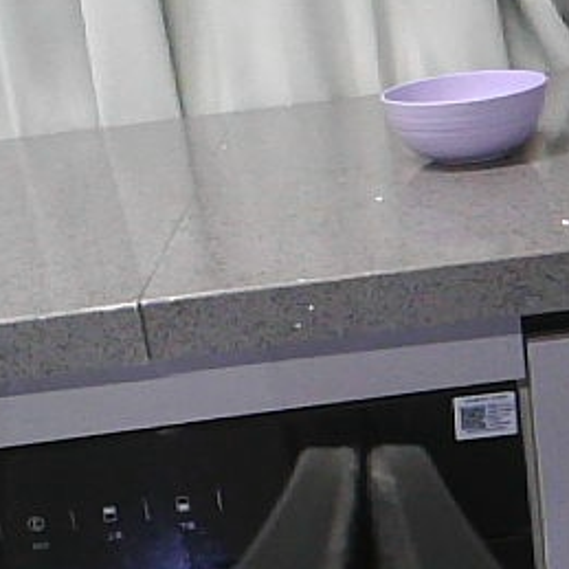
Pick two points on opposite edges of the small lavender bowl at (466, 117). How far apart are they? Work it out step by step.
Actual span ~ 11.7 cm
Edges: (391, 127), (541, 108)
Span in pixels = sqrt((541 - 391)**2 + (127 - 108)**2) = 151 px
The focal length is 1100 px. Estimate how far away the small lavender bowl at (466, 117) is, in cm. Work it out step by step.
Distance = focal length * actual span / span in pixels = 1100 * 11.7 / 151 = 85.2 cm
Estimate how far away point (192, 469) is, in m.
0.706
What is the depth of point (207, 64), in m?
1.267
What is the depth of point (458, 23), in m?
1.249
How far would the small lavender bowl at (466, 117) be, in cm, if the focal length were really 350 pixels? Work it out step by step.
Distance = focal length * actual span / span in pixels = 350 * 11.7 / 151 = 27.1 cm
